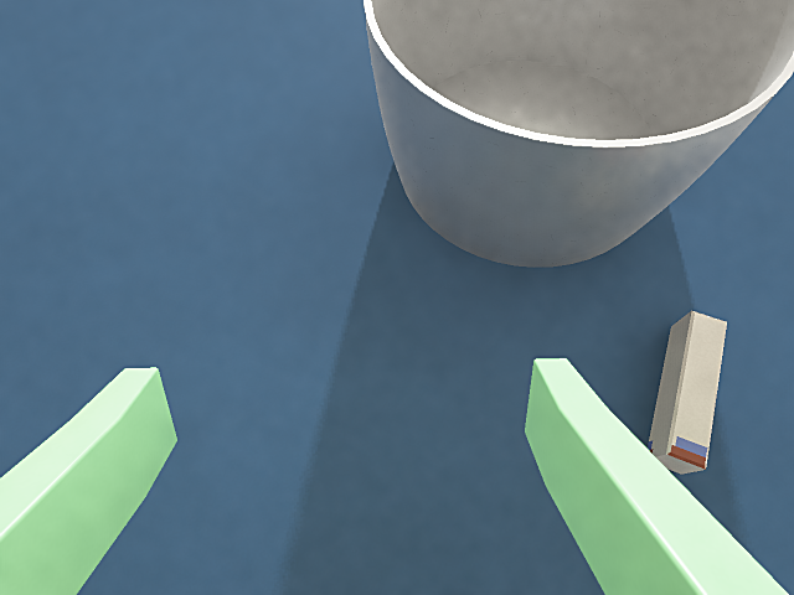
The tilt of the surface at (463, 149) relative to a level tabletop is 88°.
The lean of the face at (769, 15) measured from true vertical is 1°.
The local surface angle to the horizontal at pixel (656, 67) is 82°.
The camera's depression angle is 65°.
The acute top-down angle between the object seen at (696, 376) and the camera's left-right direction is 67°.
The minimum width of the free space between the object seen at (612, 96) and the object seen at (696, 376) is 3.4 cm.
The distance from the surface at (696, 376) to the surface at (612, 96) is 13.8 cm.
